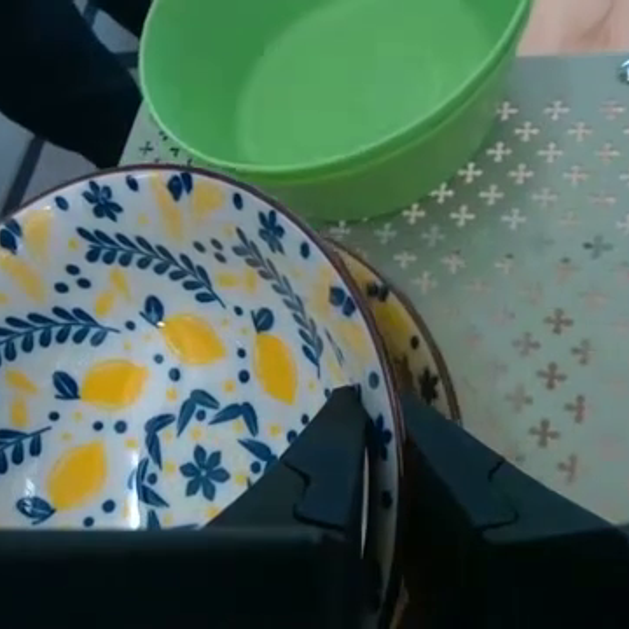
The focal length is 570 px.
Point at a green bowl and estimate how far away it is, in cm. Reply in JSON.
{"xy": [329, 79], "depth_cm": 20.1}
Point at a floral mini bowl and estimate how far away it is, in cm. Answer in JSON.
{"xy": [102, 420], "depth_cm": 15.0}
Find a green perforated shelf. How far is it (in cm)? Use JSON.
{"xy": [582, 262], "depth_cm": 16.4}
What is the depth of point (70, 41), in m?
0.761
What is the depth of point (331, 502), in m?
0.064
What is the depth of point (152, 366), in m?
0.150
